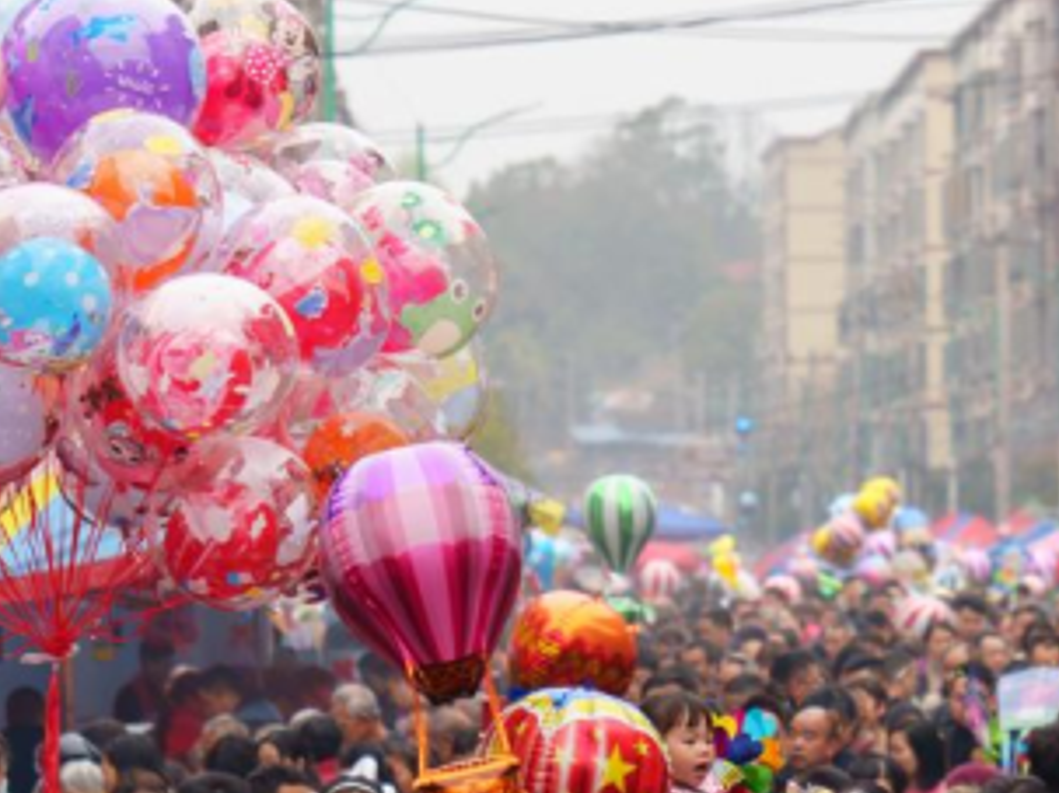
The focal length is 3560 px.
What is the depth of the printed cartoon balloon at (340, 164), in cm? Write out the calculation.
Edges: (271, 164), (391, 164)
True span: about 38.8 cm
Span in pixels = 391 - 271 = 120 px
Distance = focal length * true span / span in pixels = 3560 * 38.8 / 120 = 1151.1 cm
